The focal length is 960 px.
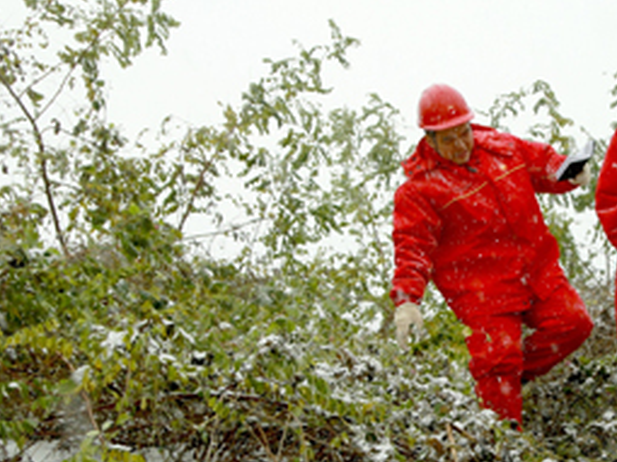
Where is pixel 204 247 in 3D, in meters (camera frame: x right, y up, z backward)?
(-0.57, -0.11, -5.67)

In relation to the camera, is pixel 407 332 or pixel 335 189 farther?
pixel 335 189

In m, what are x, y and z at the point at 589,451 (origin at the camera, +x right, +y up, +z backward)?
(1.43, -1.13, -4.66)

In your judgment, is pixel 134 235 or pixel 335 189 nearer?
pixel 134 235

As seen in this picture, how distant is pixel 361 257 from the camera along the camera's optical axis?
6439mm

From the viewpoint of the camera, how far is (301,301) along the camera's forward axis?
541 cm

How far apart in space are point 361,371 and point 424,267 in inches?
46.8

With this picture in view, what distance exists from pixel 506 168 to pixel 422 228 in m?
0.56

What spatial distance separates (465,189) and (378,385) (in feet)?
5.02

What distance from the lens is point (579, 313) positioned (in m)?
4.78

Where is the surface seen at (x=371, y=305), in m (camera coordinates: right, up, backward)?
(0.42, -0.49, -6.22)

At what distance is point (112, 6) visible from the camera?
578 cm

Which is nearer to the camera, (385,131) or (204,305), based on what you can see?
(204,305)

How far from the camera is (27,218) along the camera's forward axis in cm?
491

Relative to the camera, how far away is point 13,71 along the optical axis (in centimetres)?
553

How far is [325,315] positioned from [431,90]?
144 centimetres

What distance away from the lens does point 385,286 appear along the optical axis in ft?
20.7

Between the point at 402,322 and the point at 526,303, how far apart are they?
736 mm

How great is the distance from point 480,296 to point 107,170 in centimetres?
217

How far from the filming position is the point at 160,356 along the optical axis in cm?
342

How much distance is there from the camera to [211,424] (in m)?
3.77
